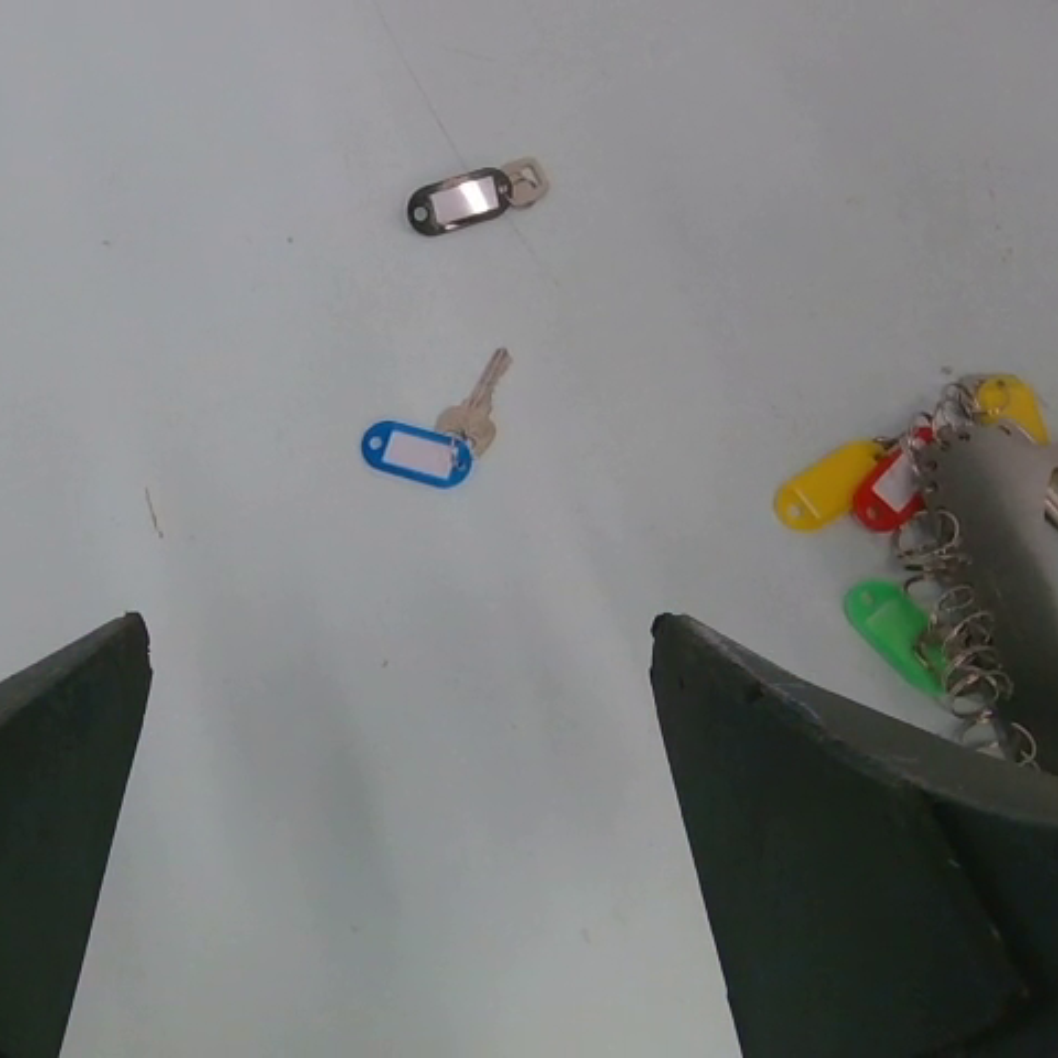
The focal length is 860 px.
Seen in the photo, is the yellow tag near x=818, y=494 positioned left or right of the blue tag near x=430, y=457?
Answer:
Right
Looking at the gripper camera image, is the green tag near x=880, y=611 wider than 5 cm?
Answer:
No
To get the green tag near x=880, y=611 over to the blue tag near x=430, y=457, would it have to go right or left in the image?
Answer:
Left
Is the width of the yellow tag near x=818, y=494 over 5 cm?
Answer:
No
